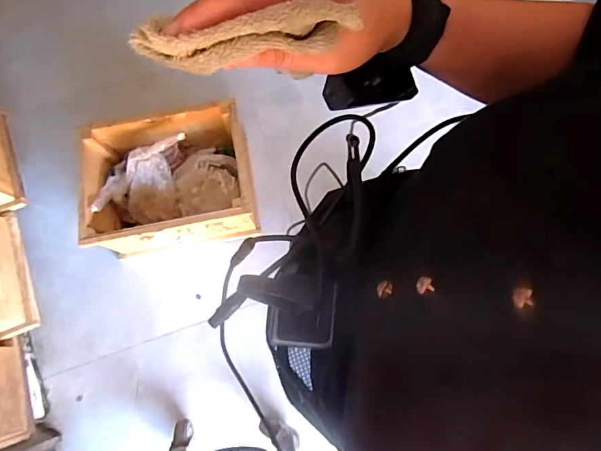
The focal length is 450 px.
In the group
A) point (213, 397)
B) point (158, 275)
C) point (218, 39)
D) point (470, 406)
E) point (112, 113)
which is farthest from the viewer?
point (112, 113)

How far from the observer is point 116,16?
1.758 m

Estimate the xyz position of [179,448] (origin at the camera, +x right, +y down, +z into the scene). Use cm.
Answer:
(-28.5, 52.4, 114.1)

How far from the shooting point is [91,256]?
1.379 meters

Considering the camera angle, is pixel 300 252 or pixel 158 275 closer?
pixel 300 252

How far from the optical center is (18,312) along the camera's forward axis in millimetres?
1135

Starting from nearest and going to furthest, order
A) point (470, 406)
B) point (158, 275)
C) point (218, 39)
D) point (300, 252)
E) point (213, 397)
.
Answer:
point (218, 39) < point (470, 406) < point (300, 252) < point (213, 397) < point (158, 275)

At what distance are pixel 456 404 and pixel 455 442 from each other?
22 millimetres

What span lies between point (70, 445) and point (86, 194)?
0.653m

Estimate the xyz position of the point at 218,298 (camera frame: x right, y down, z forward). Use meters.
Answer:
(-0.225, 0.199, 1.301)

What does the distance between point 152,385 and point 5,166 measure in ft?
2.350

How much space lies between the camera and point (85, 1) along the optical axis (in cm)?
169.4

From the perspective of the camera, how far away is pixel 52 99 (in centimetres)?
142.2

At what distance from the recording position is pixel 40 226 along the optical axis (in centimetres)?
133.9

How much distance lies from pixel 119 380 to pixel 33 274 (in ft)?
1.225

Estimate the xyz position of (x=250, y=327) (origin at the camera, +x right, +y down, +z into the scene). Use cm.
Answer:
(-13.1, 27.0, 126.5)

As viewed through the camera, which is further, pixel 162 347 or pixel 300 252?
pixel 162 347

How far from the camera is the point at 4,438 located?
1.071 metres

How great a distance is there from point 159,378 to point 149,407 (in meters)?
0.079

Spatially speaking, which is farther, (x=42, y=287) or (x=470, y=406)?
(x=42, y=287)

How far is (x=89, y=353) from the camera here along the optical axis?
1300 millimetres

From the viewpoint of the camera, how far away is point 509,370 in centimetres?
27.6

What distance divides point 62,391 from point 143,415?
22.2 cm
